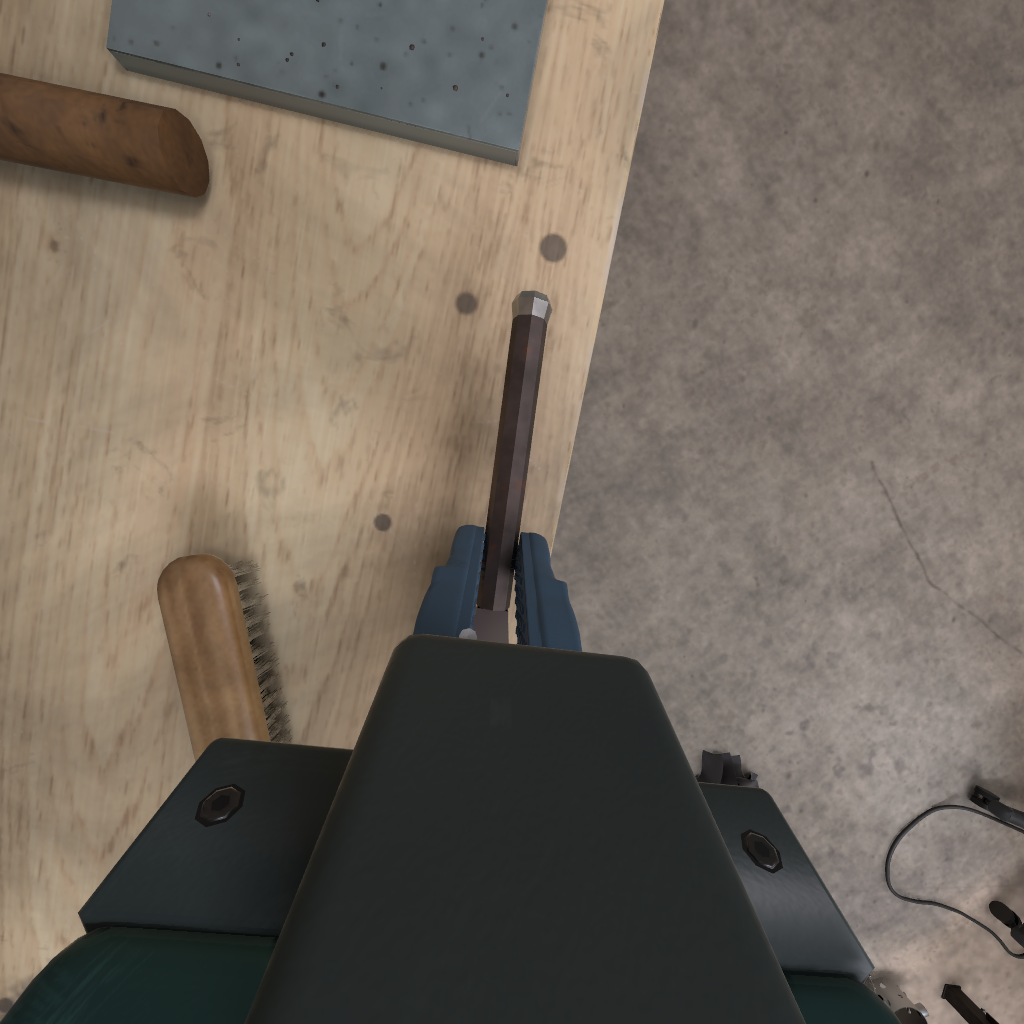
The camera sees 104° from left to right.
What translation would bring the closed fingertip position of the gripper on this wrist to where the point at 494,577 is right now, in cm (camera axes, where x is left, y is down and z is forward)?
(0.2, 1.1, -0.9)

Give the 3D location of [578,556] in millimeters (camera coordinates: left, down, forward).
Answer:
(-189, 126, 1135)

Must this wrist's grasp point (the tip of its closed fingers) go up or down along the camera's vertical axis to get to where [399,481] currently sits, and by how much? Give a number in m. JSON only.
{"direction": "up", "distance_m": 0.031}

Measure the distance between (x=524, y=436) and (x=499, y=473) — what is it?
0.017 metres

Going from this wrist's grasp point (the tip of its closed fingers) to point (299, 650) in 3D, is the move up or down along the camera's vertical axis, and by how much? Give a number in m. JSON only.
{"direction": "down", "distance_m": 0.059}

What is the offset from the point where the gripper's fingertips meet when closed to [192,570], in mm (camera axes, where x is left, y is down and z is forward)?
(134, 11, 6)

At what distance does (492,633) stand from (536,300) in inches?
5.16

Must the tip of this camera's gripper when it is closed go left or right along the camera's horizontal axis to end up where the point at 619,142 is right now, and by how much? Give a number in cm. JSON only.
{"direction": "right", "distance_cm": 6.0}

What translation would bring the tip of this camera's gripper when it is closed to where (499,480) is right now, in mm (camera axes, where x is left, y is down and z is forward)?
(0, -27, -10)

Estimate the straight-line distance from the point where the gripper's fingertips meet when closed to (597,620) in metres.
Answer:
1.057

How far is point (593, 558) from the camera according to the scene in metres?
1.137

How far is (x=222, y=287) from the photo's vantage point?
0.653ft

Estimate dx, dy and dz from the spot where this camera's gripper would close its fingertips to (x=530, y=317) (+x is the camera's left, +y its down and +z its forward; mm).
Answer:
(-12, -89, -15)

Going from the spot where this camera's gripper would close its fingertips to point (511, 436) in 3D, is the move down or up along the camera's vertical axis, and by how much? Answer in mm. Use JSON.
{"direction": "up", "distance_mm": 44}

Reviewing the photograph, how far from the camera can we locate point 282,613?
8.34 inches

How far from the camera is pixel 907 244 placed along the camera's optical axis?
1116 millimetres

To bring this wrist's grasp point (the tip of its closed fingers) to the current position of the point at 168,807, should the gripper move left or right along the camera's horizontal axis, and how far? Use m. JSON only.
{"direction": "left", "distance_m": 0.035}

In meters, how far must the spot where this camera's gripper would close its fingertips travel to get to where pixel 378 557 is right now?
0.080

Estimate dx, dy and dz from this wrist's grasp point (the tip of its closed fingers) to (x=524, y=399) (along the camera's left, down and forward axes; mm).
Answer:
(-10, -58, -13)
